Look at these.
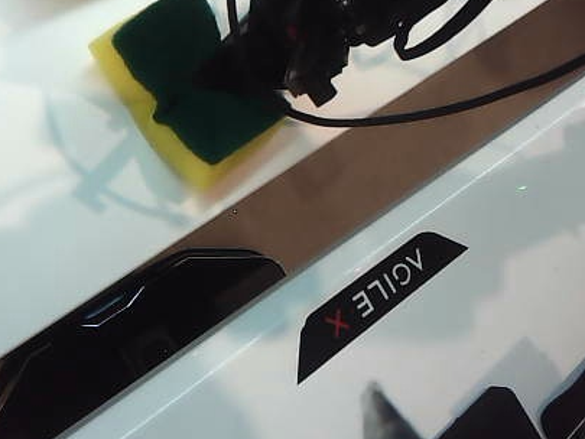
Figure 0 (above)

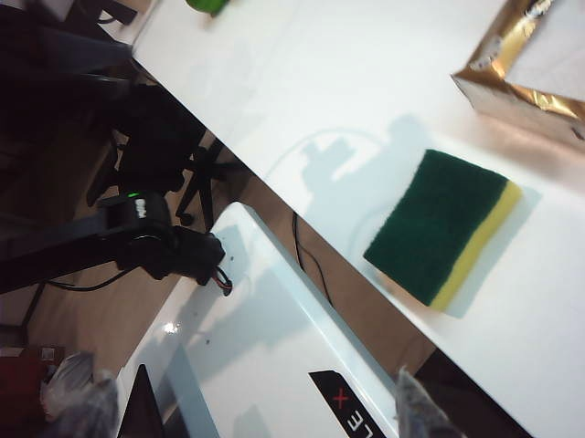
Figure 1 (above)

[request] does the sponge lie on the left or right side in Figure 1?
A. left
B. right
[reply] B. right
